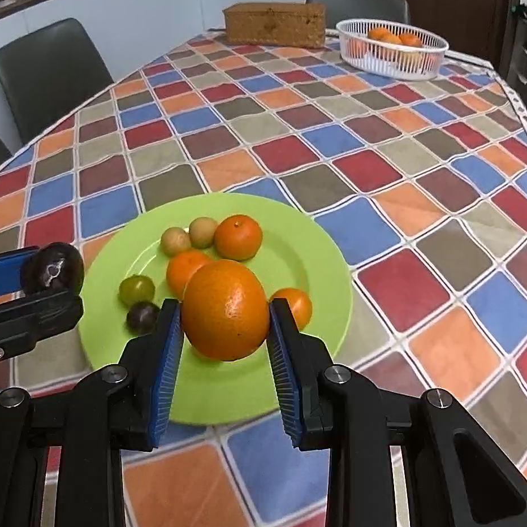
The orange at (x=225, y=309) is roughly 2.8 cm across.
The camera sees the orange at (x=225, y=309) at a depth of 10.7 cm.
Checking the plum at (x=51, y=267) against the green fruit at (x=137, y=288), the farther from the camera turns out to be the green fruit.
